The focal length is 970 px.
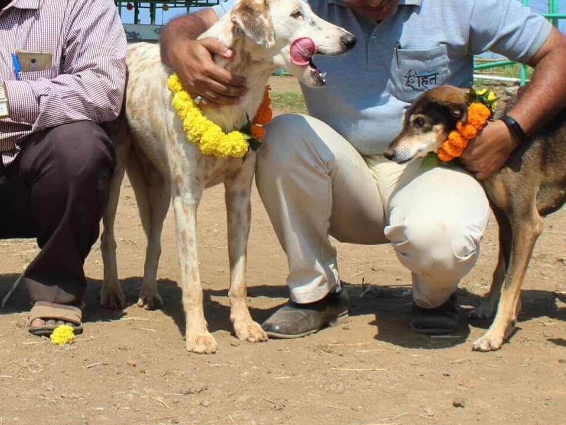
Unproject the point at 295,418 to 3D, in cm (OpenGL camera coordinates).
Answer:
(4, -67, -324)

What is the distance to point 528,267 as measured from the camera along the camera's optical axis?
540 centimetres

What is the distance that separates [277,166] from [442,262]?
79cm

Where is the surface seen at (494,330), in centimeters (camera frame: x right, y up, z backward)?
(87, -48, -408)

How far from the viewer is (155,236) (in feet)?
15.9

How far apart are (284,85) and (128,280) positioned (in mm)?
13349

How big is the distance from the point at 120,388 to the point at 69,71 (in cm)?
154

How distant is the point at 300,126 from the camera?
411cm

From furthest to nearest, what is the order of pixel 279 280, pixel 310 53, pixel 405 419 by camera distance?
1. pixel 279 280
2. pixel 310 53
3. pixel 405 419

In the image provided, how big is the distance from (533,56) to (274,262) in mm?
2152

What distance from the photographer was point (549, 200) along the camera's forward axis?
4.47 m

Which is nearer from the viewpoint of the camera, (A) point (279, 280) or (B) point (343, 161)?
(B) point (343, 161)

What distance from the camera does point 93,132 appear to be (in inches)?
162

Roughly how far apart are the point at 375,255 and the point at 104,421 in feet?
10.2

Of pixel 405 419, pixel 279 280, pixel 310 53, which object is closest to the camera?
pixel 405 419

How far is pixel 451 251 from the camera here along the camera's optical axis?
390 centimetres

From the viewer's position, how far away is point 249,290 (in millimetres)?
5170

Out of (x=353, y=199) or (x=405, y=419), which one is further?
(x=353, y=199)

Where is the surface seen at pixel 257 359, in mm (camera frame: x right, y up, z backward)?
(-103, -573, -3884)

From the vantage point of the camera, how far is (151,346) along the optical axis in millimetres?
4035

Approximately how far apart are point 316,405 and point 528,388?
79 cm

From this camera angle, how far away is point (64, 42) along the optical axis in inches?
167

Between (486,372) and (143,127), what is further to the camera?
(143,127)
